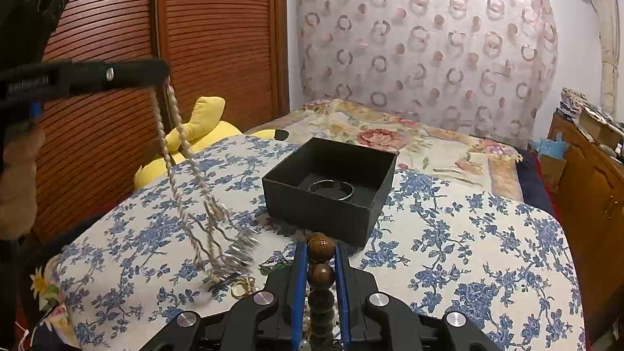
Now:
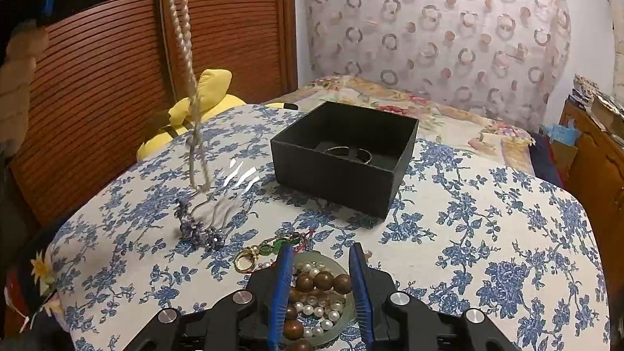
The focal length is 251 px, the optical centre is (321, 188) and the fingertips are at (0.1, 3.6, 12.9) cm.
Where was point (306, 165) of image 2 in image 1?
[294, 201]
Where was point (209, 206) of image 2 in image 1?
[208, 235]
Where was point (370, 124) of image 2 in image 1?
[353, 158]
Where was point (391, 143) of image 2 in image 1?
[371, 176]
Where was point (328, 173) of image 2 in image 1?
[312, 208]
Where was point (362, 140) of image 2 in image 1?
[346, 172]
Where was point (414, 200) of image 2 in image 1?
[391, 229]
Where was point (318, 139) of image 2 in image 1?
[306, 172]
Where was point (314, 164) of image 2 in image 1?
[300, 200]
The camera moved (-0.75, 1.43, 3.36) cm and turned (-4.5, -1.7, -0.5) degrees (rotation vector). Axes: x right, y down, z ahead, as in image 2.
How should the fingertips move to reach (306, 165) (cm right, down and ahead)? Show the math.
In image 1: (294, 201)
Lens distortion: small
Corrected for the turn = (294, 201) rotated by (4.5, 1.7, 0.5) degrees = (302, 181)
Disparity in y = 181 − 165 = 16 px
Pixels from centre = 181 − 188 = -7 px
Depth = (focal length × move down − pixels from centre × move ahead) / disparity = (251 × 1.43 − (-7) × 3.36) / 16 = (358.93 − (-23.52)) / 16 = 382.45 / 16 = 23.9 cm
Right of the camera = (x − centre x) × depth / focal length = (306 − 321) × 23.9 / 251 = -1.4 cm
Down from the camera = (y − centre y) × depth / focal length = (165 − 188) × 23.9 / 251 = -2.2 cm
Offset = (right, down, depth) − fingertips = (-1.4, -2.2, 23.9) − (0.1, 3.6, 12.9) = (-1.5, -5.8, 11.0) cm
Between the fingers? no
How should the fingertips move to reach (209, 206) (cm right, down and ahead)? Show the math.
In image 1: (208, 235)
Lens distortion: small
Corrected for the turn = (208, 235) rotated by (4.5, 1.7, 0.5) degrees = (218, 213)
Disparity in x = 218 − 209 = 9 px, too small to triangulate
Depth ≈ 25.7 cm
Right of the camera ≈ -12.3 cm
Down from the camera ≈ 1.9 cm
Offset = (right, down, depth) − fingertips = (-12.3, 1.9, 25.7) − (0.1, 3.6, 12.9) = (-12.4, -1.7, 12.8) cm
Between the fingers? no
